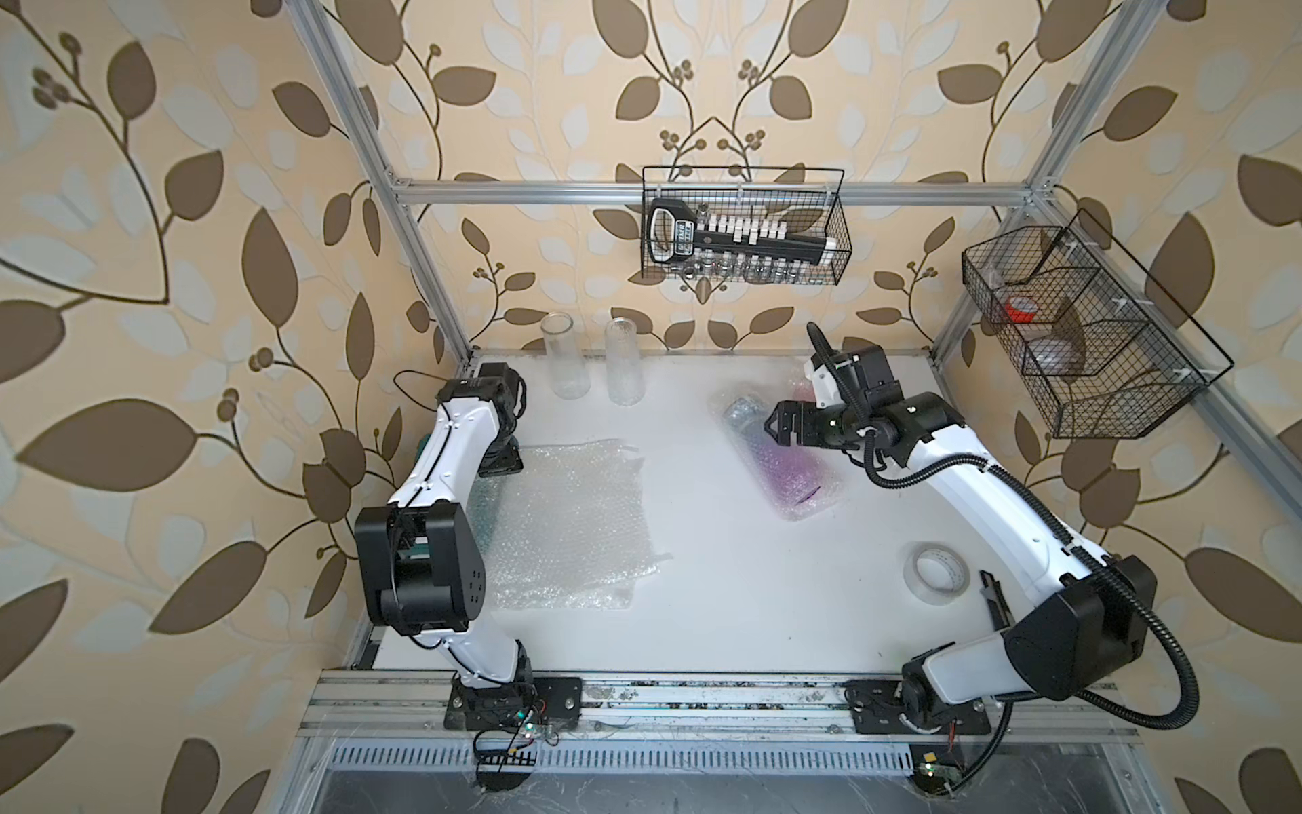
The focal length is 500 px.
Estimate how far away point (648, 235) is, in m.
0.87
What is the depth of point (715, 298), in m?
1.15
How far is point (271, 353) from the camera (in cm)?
68.8
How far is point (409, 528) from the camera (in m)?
0.49
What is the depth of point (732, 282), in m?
1.15
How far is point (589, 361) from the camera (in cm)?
122.3
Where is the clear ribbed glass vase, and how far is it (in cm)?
(626, 384), 114.9 cm
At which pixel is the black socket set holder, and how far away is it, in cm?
(675, 230), 85.4 cm
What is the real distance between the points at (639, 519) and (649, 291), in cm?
51.0
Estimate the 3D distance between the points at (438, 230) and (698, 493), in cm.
74.8
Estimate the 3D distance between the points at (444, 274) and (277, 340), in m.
0.45
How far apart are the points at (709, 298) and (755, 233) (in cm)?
31.9
